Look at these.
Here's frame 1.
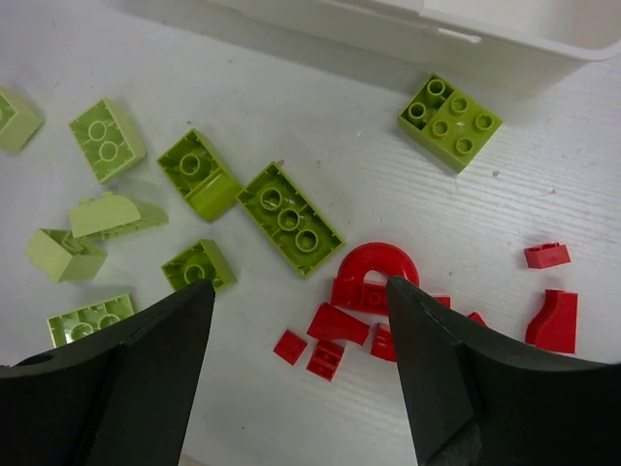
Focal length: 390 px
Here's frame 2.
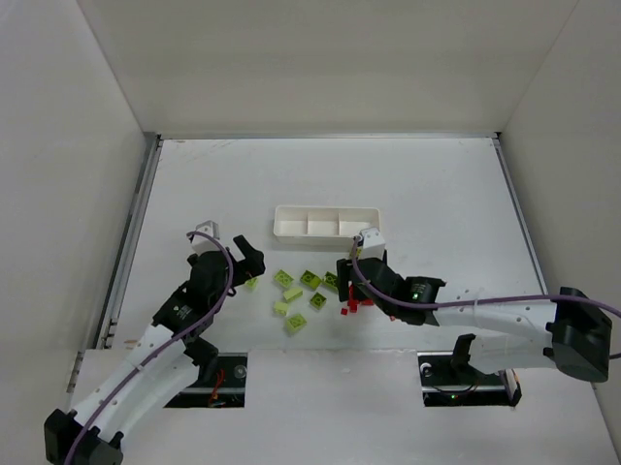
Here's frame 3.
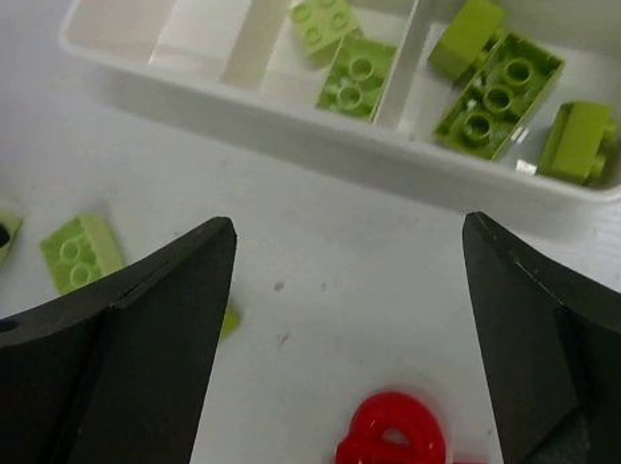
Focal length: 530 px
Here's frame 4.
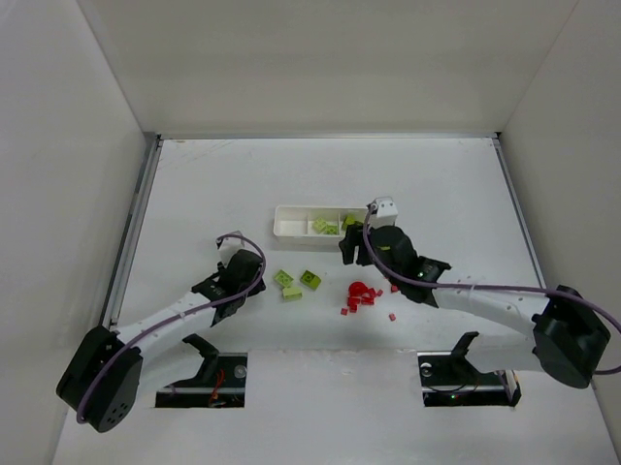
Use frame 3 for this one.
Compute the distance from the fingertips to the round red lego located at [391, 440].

5.8 in

